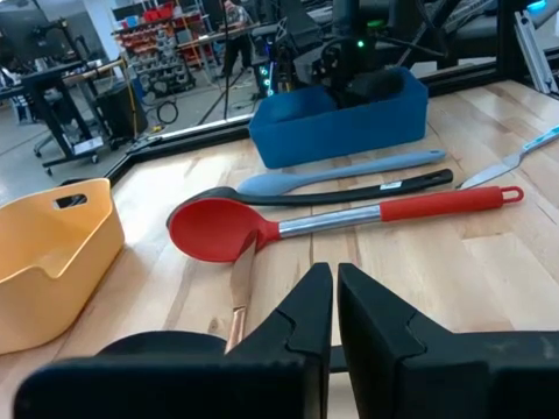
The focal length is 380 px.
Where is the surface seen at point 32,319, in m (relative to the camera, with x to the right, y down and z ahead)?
(-0.209, 0.093, 0.326)

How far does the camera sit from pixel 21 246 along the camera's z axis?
18.59 inches

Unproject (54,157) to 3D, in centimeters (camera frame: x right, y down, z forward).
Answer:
(-250.2, -57.6, 431.0)

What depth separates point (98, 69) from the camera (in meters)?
4.047

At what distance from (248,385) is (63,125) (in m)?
4.678

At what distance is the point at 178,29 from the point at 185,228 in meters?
5.025

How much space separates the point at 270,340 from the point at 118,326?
326 millimetres

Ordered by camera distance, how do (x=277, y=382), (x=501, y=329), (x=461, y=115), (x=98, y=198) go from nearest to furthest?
(x=277, y=382) < (x=501, y=329) < (x=98, y=198) < (x=461, y=115)

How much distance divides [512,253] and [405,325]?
27.4cm

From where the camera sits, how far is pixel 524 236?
299mm

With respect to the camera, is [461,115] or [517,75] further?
[517,75]

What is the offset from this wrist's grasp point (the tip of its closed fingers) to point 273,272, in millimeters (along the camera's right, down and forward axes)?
(-21, 39, 242)

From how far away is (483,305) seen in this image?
25.3 centimetres

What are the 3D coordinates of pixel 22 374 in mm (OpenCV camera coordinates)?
(-215, 138, 323)

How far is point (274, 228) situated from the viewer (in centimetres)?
39.5

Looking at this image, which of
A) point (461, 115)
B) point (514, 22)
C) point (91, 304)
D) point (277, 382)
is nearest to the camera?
point (277, 382)

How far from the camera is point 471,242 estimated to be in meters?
0.311

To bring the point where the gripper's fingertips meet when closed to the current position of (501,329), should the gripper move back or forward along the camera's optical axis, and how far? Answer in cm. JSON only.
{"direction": "forward", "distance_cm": 12.4}

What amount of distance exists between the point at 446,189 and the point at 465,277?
0.141m

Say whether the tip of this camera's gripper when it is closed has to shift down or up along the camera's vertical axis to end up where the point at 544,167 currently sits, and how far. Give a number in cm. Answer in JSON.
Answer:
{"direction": "up", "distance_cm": 6.5}

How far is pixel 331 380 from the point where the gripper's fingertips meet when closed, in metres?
0.159

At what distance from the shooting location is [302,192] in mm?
474

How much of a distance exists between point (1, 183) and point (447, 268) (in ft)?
15.807

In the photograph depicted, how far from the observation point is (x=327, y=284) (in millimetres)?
88

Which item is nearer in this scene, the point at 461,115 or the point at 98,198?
the point at 98,198

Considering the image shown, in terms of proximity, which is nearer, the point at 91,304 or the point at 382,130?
the point at 91,304

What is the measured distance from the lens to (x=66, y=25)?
3.832 m
